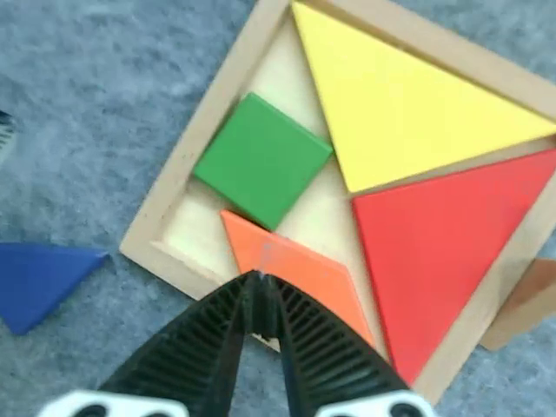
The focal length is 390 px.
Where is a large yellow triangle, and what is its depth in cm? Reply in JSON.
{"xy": [400, 104], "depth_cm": 12.7}
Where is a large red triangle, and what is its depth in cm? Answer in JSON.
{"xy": [434, 252], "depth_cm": 12.7}
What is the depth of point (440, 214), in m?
0.126
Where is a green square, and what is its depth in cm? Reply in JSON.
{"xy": [261, 159], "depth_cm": 13.2}
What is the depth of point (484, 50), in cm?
12.5
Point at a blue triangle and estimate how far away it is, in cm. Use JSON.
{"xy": [38, 278], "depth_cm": 14.4}
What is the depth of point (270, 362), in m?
0.143
